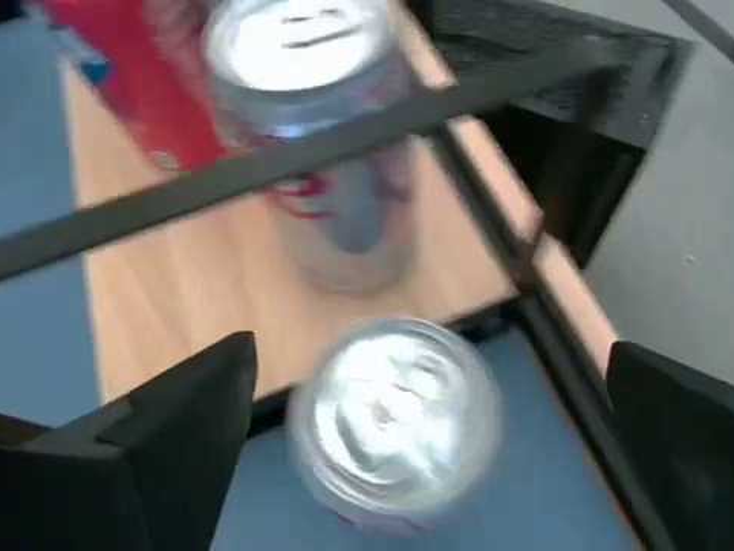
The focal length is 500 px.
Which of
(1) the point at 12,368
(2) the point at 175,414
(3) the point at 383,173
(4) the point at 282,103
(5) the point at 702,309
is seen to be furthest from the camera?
(5) the point at 702,309

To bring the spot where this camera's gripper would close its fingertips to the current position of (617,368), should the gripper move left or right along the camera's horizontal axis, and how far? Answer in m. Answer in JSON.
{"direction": "right", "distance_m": 0.035}

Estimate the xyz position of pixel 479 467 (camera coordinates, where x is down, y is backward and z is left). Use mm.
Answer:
(51, -129, -30)

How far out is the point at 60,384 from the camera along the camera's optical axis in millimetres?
291

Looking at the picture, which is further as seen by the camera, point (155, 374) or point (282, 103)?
point (155, 374)

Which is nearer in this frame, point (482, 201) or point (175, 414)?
point (175, 414)

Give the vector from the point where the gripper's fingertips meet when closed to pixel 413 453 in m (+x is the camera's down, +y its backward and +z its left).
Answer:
(0.028, -0.020, 0.004)

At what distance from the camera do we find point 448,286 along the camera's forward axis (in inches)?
9.29

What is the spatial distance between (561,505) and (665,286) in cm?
107.5

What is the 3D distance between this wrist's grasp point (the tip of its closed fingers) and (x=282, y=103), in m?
0.083

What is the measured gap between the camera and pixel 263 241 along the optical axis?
0.264m

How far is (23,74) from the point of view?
1.381 feet

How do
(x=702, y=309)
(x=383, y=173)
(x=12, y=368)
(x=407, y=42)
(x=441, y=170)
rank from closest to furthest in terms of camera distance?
(x=383, y=173) < (x=441, y=170) < (x=12, y=368) < (x=407, y=42) < (x=702, y=309)

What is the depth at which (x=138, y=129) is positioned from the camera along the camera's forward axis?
0.842 ft

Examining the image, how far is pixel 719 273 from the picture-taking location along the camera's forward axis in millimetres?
1112

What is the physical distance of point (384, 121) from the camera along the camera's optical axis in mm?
112

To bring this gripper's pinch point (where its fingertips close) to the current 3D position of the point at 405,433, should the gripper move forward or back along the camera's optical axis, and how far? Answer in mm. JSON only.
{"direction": "forward", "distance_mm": 21}

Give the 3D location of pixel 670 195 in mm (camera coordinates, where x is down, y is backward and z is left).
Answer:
(-207, -1231, -782)

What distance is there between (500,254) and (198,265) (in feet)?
0.508

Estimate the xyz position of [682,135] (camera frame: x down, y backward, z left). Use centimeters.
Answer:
(-38.7, -131.9, -87.4)

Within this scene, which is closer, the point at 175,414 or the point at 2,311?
the point at 175,414

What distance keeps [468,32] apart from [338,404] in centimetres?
78.3

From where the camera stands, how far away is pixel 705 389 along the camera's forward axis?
0.077 meters

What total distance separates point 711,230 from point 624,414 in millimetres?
1345

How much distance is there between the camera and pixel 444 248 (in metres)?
0.246

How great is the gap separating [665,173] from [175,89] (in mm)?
1365

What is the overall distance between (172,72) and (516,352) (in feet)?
0.720
